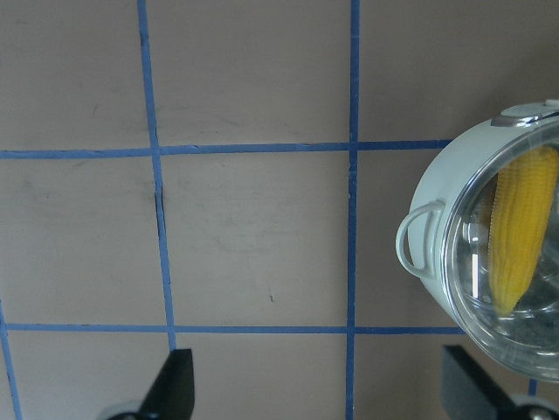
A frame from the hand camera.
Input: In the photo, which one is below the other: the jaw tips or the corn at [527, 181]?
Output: the jaw tips
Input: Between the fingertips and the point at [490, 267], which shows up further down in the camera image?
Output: the fingertips
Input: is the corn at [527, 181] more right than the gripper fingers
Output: yes
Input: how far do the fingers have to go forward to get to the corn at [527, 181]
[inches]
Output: about 9.2 in
